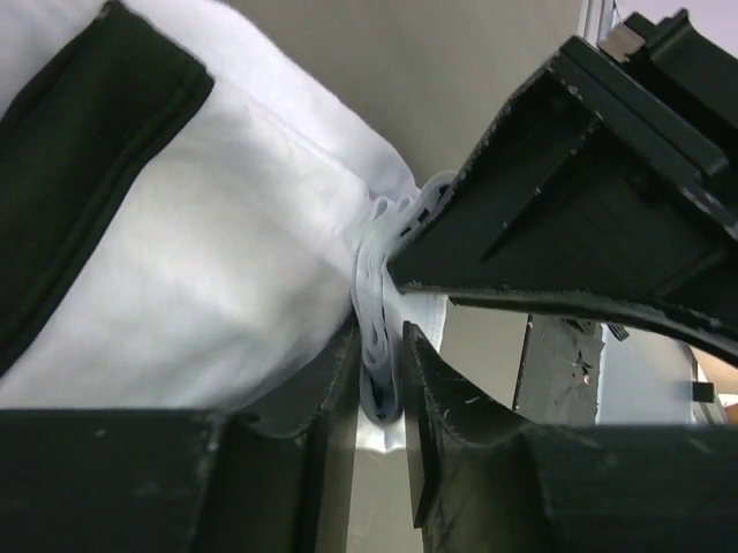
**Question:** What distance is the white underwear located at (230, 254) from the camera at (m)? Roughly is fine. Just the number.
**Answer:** 0.12

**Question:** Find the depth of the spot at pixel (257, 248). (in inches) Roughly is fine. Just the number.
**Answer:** 5

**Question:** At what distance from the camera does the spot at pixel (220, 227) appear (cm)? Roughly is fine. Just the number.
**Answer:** 11

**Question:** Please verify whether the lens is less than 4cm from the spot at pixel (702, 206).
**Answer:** no

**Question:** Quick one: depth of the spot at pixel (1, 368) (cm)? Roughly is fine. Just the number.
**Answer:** 8

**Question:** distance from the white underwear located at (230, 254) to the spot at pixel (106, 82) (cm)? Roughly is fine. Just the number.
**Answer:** 5

